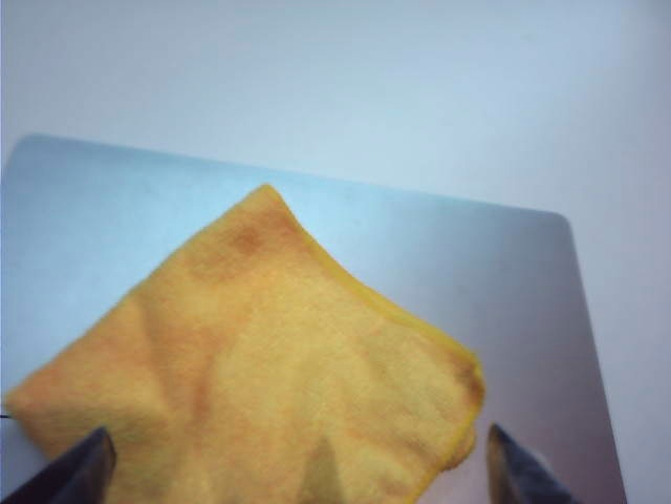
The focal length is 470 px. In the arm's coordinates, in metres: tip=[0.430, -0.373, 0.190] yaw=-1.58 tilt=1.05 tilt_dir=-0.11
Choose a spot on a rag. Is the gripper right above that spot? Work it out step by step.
Rag: at (252, 361)
Spot straight below the gripper: (266, 485)
Offset right in the picture ≈ -0.010 m
Offset up in the picture ≈ 0.046 m
Picture right, in the arm's axes = (cos(yaw), sin(yaw)) = (cos(-1.58), sin(-1.58)) = (-0.009, -1.000)
Picture up, in the arm's axes = (-sin(yaw), cos(yaw)) = (1.000, -0.009)
Move = offset right * picture right + offset up * picture up = -0.010 * (-0.009, -1.000) + 0.046 * (1.000, -0.009) = (0.046, 0.010) m
Target = tip + move = (0.430, -0.373) + (0.046, 0.010) = (0.476, -0.363) m
Distance to move = sqrt(0.046^2 + 0.010^2) = 0.047 m
Lined up (within 0.02 m)? 0.047 >= 0.02, so no
